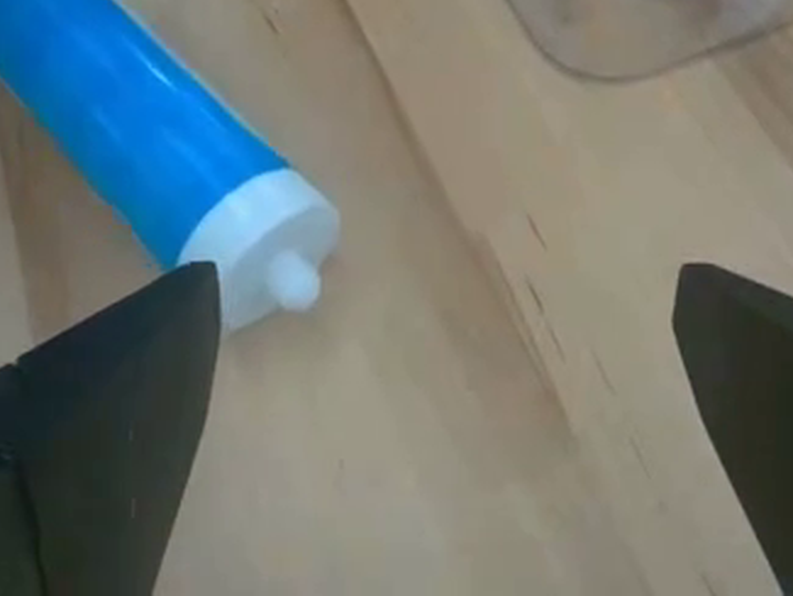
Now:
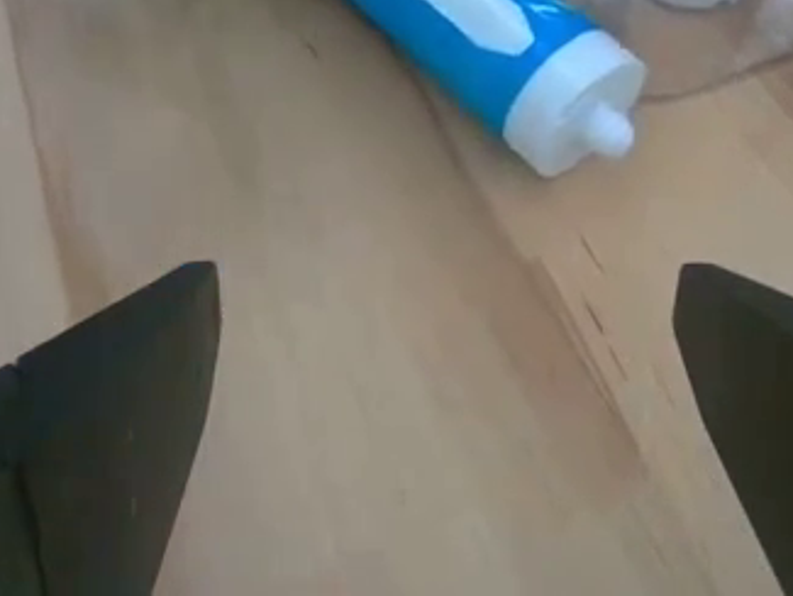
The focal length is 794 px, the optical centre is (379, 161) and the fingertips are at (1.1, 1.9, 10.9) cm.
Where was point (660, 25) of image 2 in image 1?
[622, 5]
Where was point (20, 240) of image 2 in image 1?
out of view
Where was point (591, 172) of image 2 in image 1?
[543, 153]
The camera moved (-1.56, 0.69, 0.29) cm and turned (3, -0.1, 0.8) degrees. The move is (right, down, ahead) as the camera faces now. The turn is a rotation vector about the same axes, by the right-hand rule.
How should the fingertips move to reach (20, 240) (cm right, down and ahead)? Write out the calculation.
Match in image 1: out of view, so can't triangulate
Depth by eye: about 26.4 cm
Right of the camera = (x - centre x) * depth / focal length = (20 - 379) * 26.4 / 794 = -11.9 cm
Down from the camera = (y - centre y) * depth / focal length = (240 - 161) * 26.4 / 794 = 2.6 cm
From the fingertips = (right, down, depth) - fingertips = (-11.9, 2.6, 26.4) - (1.1, 1.9, 10.9) = (-13.0, 0.7, 15.5) cm
Between the fingers? no
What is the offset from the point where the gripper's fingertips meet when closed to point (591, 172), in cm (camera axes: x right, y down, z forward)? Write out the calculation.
Match in image 1: (543, 153)
Lens distortion: small
Corrected for the turn = (543, 153) rotated by (-3, 0.1, -0.8) degrees = (545, 192)
Shift in x = 545 - 591 = -46 px
Pixels from centre = 545 - 379 = 166 px
Depth = (focal length * move right - pixels from centre * move ahead) / shift = (794 * (-1.56) - 166 * 0.29) / (-46) = (-1238.64 - 48.14) / (-46) = -1286.78 / (-46) = 28.0 cm
Right of the camera = (x - centre x) * depth / focal length = (591 - 379) * 28.0 / 794 = 7.5 cm
Down from the camera = (y - centre y) * depth / focal length = (172 - 161) * 28.0 / 794 = 0.4 cm
From the fingertips = (right, down, depth) - fingertips = (7.5, 0.4, 28.0) - (1.1, 1.9, 10.9) = (6.4, -1.5, 17.1) cm
Between the fingers? no
